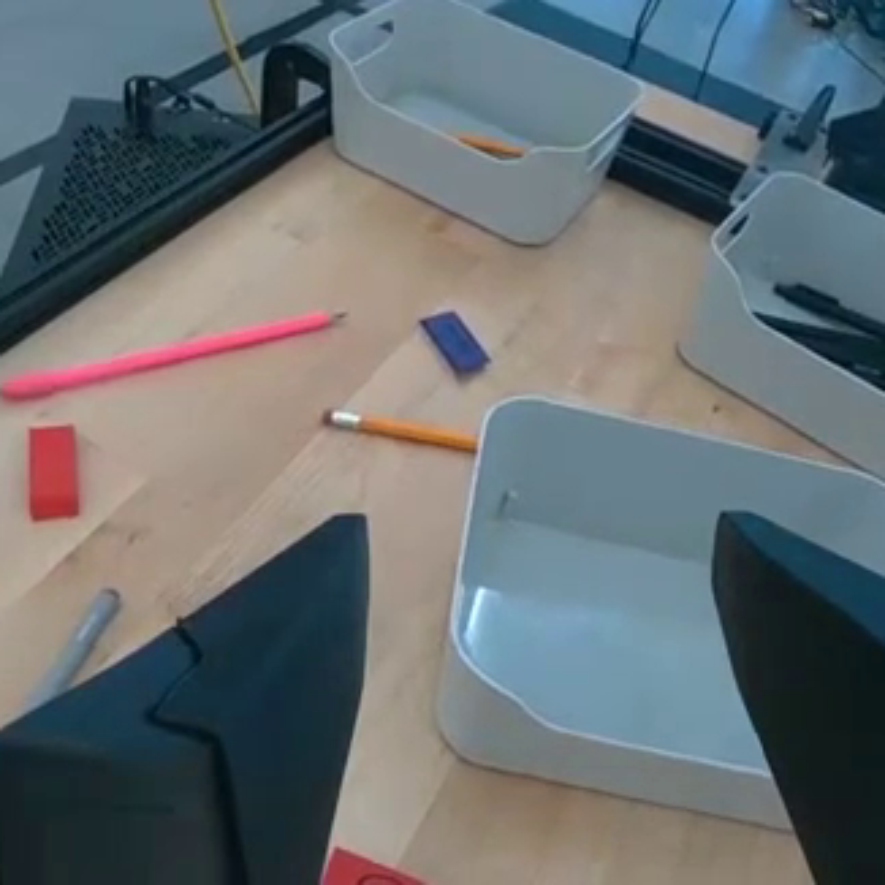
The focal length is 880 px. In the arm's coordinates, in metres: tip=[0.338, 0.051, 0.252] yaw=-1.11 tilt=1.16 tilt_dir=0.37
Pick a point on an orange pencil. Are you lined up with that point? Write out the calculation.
Orange pencil: at (370, 424)
Where the gripper would land if lowered straight down: below the image
Offset right in the image ≈ -0.010 m
Offset up in the image ≈ 0.258 m
Image right, in the arm's axes = (cos(yaw), sin(yaw)) = (cos(-1.11), sin(-1.11)) = (0.445, -0.896)
Image up, in the arm's axes = (-sin(yaw), cos(yaw)) = (0.896, 0.445)
Move = offset right · image right + offset up · image up = -0.010 · (0.445, -0.896) + 0.258 · (0.896, 0.445) = (0.227, 0.124) m
Target = tip + move = (0.338, 0.051) + (0.227, 0.124) = (0.565, 0.175) m
Length of the move = √(0.227² + 0.124²) = 0.259 m
Lined up (within 0.02 m)? 0.259 ≥ 0.02, so no
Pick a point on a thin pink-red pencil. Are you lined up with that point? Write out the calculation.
Thin pink-red pencil: at (52, 381)
Where the gripper would land if lowered straight down: below the image
Offset right in the image ≈ -0.171 m
Offset up in the image ≈ 0.257 m
Image right, in the arm's axes = (cos(yaw), sin(yaw)) = (cos(-1.11), sin(-1.11)) = (0.445, -0.896)
Image up, in the arm's axes = (-sin(yaw), cos(yaw)) = (0.896, 0.445)
Move = offset right · image right + offset up · image up = -0.171 · (0.445, -0.896) + 0.257 · (0.896, 0.445) = (0.154, 0.268) m
Target = tip + move = (0.338, 0.051) + (0.154, 0.268) = (0.492, 0.319) m
Length of the move = √(0.154² + 0.268²) = 0.309 m
Lined up (within 0.02 m)? 0.309 ≥ 0.02, so no
